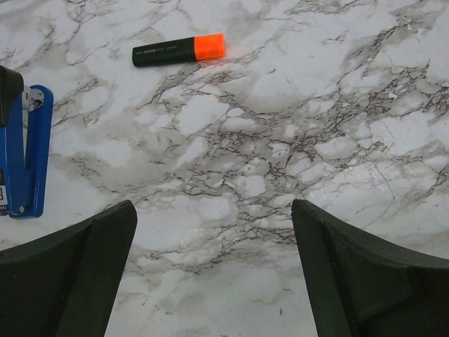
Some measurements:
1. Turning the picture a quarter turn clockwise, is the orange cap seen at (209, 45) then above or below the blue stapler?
below
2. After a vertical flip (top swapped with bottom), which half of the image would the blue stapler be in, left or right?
left
